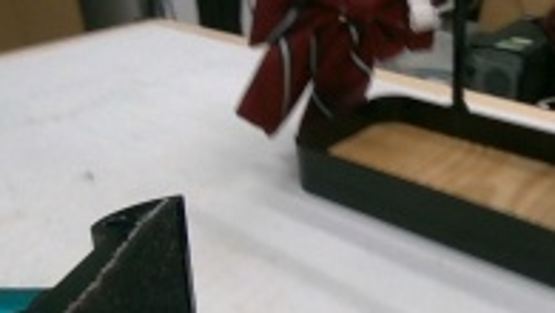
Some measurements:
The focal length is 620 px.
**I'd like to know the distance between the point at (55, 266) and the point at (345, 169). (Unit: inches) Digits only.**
5.9

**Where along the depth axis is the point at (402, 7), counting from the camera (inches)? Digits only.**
14.3

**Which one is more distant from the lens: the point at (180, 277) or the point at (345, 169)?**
point at (345, 169)

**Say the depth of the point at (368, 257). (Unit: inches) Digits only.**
11.6

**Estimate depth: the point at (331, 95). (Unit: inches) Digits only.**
15.6

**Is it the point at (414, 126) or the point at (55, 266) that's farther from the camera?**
point at (414, 126)

